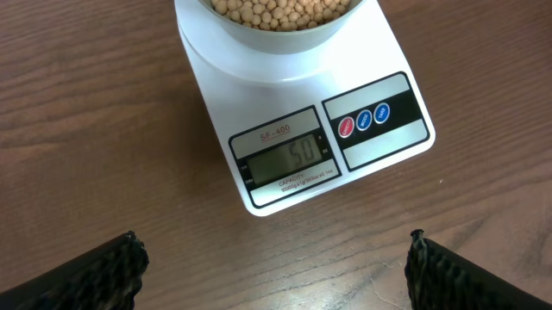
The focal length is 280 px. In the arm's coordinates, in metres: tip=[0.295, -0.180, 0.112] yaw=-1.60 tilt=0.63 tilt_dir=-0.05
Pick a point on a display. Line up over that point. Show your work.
Display: pixel (294, 155)
Spot straight below the gripper: (275, 227)
Error right in the picture ~ 0.013 m
Error up in the picture ~ 0.053 m
Picture right, in the arm's axes = (cos(yaw), sin(yaw)) = (cos(-1.60), sin(-1.60)) = (-0.029, -1.000)
Picture up, in the arm's axes = (-sin(yaw), cos(yaw)) = (1.000, -0.029)
Move = error right * picture right + error up * picture up = 0.013 * (-0.029, -1.000) + 0.053 * (1.000, -0.029) = (0.053, -0.015) m
Goal = tip + move = (0.295, -0.180) + (0.053, -0.015) = (0.348, -0.195) m
Length of the move = sqrt(0.053**2 + (-0.015)**2) = 0.055 m
Already lined up (within 0.02 m)? 0.055 >= 0.02, so no
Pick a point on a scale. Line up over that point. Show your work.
Scale: pixel (319, 114)
Spot straight below the gripper: (275, 227)
Error right in the picture ~ 0.032 m
Error up in the picture ~ 0.083 m
Picture right, in the arm's axes = (cos(yaw), sin(yaw)) = (cos(-1.60), sin(-1.60)) = (-0.029, -1.000)
Picture up, in the arm's axes = (-sin(yaw), cos(yaw)) = (1.000, -0.029)
Move = error right * picture right + error up * picture up = 0.032 * (-0.029, -1.000) + 0.083 * (1.000, -0.029) = (0.082, -0.034) m
Goal = tip + move = (0.295, -0.180) + (0.082, -0.034) = (0.377, -0.214) m
Length of the move = sqrt(0.082**2 + (-0.034)**2) = 0.089 m
Already lined up (within 0.02 m)? 0.089 >= 0.02, so no
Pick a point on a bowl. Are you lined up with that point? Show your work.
Bowl: pixel (271, 42)
Spot straight below the gripper: (275, 227)
Error right in the picture ~ -0.003 m
Error up in the picture ~ 0.115 m
Picture right, in the arm's axes = (cos(yaw), sin(yaw)) = (cos(-1.60), sin(-1.60)) = (-0.029, -1.000)
Picture up, in the arm's axes = (-sin(yaw), cos(yaw)) = (1.000, -0.029)
Move = error right * picture right + error up * picture up = -0.003 * (-0.029, -1.000) + 0.115 * (1.000, -0.029) = (0.115, 0.000) m
Goal = tip + move = (0.295, -0.180) + (0.115, 0.000) = (0.410, -0.180) m
Length of the move = sqrt(0.115**2 + 0.000**2) = 0.115 m
Lined up (within 0.02 m)? 0.115 >= 0.02, so no
